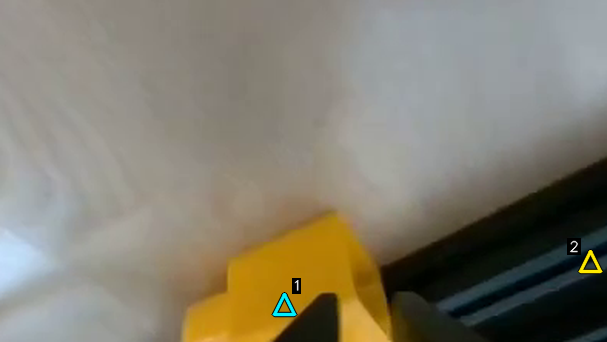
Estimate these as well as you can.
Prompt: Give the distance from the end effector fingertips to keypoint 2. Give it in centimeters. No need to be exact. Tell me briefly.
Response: The fingertips are 7 centimeters from keypoint 2.

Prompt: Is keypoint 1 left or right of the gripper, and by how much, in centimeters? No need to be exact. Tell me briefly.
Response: Should be 2 centimeters to the left.

